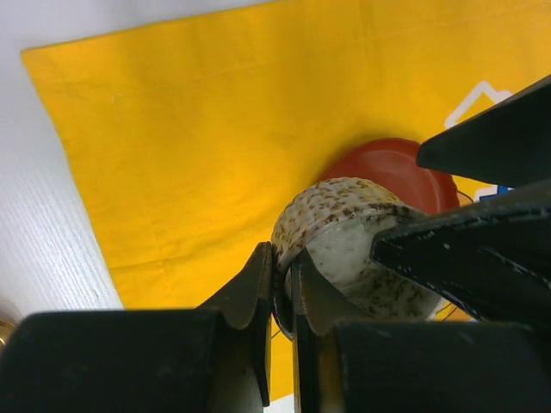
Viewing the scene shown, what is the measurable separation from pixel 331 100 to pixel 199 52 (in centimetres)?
12.0

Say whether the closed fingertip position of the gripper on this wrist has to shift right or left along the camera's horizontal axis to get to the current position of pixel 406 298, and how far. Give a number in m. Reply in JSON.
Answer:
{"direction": "right", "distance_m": 0.054}

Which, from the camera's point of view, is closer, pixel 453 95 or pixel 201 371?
pixel 201 371

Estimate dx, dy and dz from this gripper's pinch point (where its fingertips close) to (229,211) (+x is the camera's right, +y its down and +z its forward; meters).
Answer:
(-0.046, -0.015, 0.154)

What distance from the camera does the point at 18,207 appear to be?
10.16 inches

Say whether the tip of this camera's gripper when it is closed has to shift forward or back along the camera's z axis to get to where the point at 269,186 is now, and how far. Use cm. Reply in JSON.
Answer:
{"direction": "forward", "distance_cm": 15.8}

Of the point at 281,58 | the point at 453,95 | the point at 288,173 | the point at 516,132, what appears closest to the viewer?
the point at 516,132

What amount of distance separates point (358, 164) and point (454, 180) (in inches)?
4.71

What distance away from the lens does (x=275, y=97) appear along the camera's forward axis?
289 millimetres

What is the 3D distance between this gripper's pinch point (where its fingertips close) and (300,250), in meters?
0.030

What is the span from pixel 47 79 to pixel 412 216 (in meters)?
0.265

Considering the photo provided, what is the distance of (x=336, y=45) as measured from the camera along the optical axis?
11.46 inches

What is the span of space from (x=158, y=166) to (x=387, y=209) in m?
0.212

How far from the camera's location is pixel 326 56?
0.291m

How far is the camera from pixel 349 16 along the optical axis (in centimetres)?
28.8

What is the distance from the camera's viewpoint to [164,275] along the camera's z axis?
0.302m

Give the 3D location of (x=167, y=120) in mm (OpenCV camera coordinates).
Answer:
(-91, -70, 271)

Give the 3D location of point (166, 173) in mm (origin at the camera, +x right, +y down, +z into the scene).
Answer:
(-95, -28, 281)

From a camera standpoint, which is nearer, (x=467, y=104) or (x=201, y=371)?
(x=201, y=371)

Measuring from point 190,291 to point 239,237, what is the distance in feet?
0.222

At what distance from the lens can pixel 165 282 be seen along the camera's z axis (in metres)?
0.304

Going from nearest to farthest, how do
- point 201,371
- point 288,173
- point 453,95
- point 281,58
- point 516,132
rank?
1. point 201,371
2. point 516,132
3. point 281,58
4. point 288,173
5. point 453,95

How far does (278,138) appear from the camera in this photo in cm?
29.8

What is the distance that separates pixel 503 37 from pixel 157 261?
400mm

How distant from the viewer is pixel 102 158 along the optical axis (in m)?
0.265

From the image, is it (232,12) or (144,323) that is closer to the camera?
(144,323)

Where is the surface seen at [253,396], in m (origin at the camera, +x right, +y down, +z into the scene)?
(-0.005, 0.036, 0.063)
